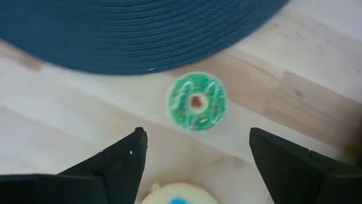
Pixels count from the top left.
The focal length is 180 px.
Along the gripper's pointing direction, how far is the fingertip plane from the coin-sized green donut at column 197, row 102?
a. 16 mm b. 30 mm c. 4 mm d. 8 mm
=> b
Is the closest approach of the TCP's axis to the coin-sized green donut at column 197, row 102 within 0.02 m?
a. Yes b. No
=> a
